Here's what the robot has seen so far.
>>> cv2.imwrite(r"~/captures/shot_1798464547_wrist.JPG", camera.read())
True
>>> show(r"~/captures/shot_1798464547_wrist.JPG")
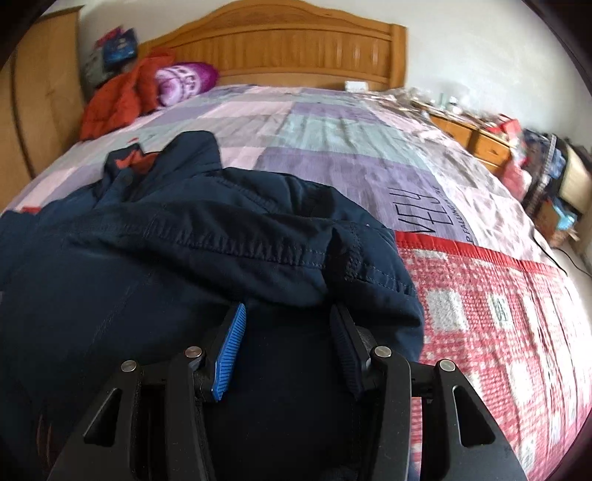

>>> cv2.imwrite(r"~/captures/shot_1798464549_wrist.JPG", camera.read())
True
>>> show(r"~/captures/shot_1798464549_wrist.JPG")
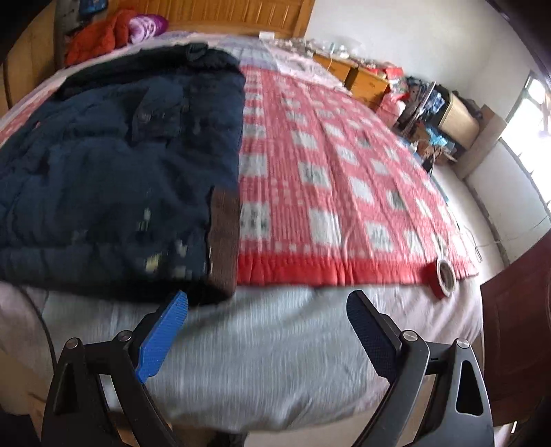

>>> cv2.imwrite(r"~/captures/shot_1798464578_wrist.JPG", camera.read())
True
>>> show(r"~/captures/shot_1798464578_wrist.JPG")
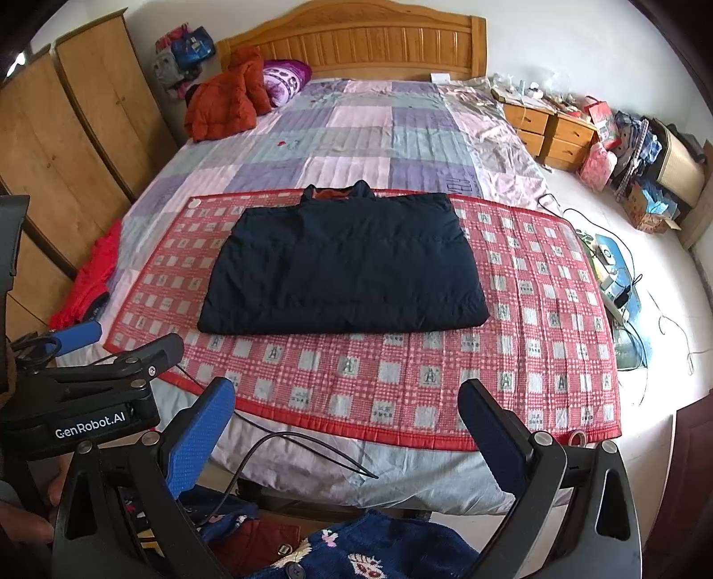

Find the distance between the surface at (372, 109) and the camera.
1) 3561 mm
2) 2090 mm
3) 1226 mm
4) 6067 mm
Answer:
3
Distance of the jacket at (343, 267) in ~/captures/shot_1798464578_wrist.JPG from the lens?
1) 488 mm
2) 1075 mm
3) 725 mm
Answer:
1
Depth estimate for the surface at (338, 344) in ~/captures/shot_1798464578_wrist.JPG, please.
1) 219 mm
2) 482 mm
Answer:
2
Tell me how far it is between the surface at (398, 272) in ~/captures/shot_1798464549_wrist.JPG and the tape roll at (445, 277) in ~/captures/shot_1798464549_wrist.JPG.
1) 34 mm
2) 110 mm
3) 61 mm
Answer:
2
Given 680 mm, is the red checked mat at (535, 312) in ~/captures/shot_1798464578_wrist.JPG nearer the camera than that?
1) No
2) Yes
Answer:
2
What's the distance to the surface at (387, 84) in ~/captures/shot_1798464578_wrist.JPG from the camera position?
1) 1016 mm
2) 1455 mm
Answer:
2
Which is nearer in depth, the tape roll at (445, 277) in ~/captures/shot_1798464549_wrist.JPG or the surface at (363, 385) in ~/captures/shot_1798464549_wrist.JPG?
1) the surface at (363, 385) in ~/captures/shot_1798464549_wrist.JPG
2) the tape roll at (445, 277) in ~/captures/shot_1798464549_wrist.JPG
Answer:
1
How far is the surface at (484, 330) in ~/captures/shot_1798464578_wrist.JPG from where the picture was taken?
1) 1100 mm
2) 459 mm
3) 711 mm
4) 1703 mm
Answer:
2
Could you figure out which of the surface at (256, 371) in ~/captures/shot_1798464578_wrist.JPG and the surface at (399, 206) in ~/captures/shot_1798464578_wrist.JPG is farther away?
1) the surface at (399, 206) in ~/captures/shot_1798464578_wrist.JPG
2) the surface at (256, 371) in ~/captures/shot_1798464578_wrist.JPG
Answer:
1
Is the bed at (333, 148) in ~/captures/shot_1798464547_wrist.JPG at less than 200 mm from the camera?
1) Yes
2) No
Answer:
2
